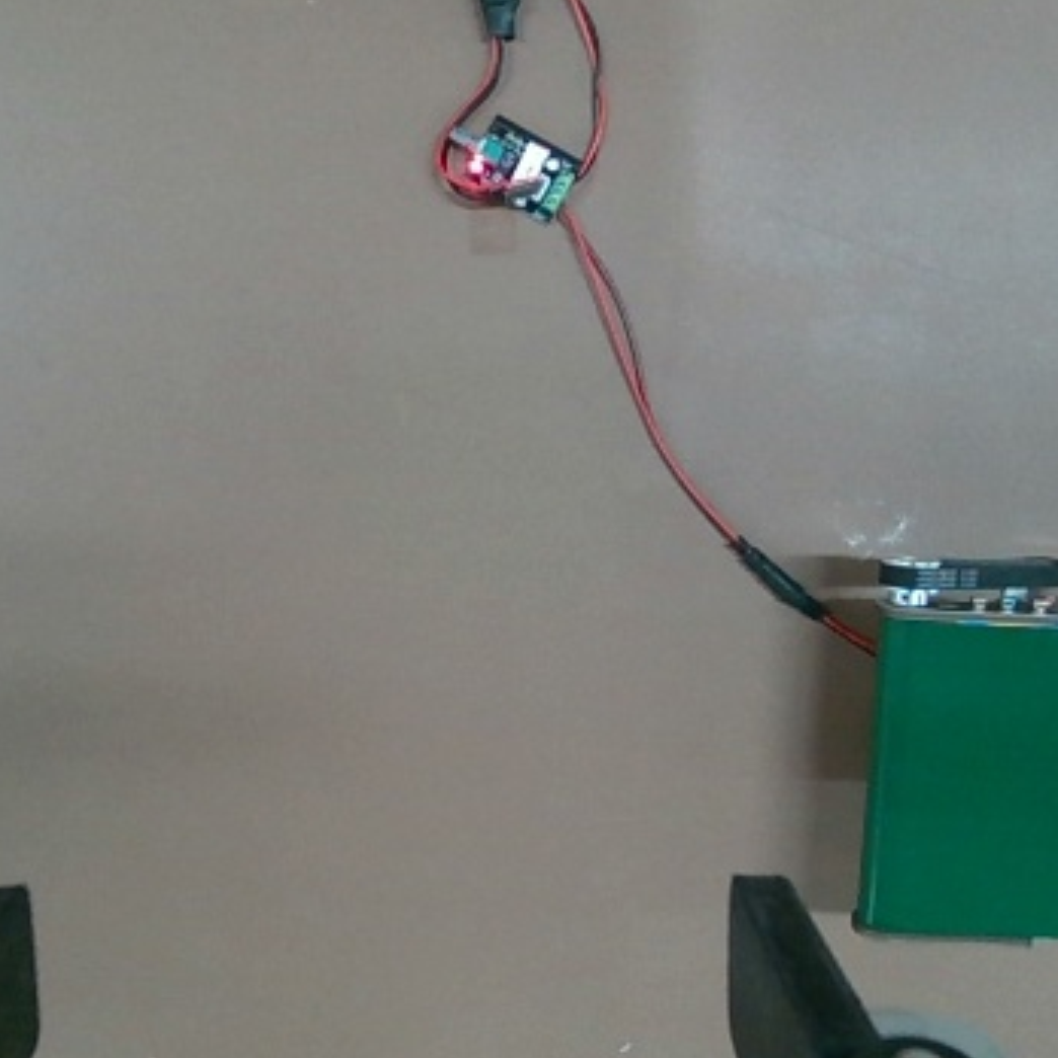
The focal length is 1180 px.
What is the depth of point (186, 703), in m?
0.605
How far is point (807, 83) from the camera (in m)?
0.585
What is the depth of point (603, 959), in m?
0.619
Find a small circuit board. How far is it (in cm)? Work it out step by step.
Pixel: (518, 168)
Endpoints: (457, 134), (566, 195)
Span in the image = sqrt((566 - 457)^2 + (195 - 134)^2) = 125 px
True span: about 6.1 cm
Distance = focal length * true span / span in the image = 1180 * 6.1 / 125 = 57.6 cm
